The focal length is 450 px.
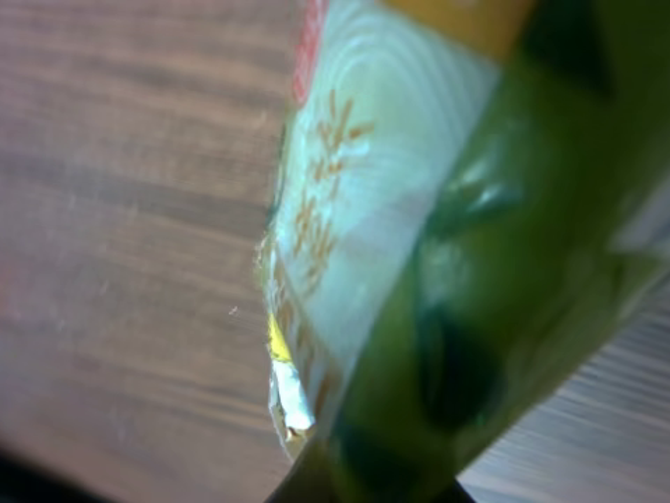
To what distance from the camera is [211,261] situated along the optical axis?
5.77 inches

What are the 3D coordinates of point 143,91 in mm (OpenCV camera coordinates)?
(-49, -41, 119)

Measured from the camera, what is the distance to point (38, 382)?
272 mm

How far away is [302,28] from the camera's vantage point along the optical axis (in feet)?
0.303

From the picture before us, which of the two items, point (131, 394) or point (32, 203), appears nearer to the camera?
point (32, 203)

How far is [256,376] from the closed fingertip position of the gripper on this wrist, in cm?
8.8

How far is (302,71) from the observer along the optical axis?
97 millimetres

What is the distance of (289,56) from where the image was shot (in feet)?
0.318

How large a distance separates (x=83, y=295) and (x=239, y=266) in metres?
0.090

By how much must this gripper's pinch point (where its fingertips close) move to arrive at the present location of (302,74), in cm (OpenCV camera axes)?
(-1.4, -7.2, 0.2)

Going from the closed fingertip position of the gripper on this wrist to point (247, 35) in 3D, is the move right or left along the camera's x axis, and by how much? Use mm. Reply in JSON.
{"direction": "left", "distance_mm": 26}

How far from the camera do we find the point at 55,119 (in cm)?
13.9

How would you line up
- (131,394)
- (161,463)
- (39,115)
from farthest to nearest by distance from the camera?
(161,463), (131,394), (39,115)

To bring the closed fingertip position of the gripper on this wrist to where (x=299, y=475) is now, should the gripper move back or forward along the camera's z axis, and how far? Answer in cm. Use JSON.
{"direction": "back", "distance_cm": 3.3}

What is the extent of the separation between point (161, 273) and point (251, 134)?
72 millimetres

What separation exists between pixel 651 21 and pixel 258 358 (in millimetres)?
146

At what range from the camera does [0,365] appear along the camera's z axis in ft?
0.924

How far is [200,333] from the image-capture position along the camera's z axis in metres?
0.173

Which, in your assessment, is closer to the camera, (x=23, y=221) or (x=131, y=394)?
(x=23, y=221)

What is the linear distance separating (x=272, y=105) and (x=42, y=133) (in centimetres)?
8.5

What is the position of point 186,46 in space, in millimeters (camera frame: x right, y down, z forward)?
(-34, -47, 107)

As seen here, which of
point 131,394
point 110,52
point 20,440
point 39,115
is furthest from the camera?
point 20,440

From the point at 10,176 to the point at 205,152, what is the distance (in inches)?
3.54

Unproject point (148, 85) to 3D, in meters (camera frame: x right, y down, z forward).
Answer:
(-0.047, -0.042, 0.118)

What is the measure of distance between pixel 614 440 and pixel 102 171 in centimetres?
16.9

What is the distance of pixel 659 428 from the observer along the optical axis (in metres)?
0.110

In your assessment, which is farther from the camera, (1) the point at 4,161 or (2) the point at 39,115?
(1) the point at 4,161
